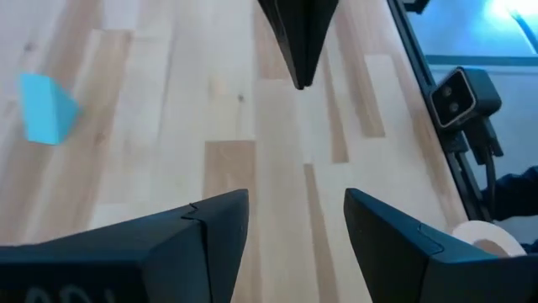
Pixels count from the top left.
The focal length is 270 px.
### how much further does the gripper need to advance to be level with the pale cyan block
~0.133 m

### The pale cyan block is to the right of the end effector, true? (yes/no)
no

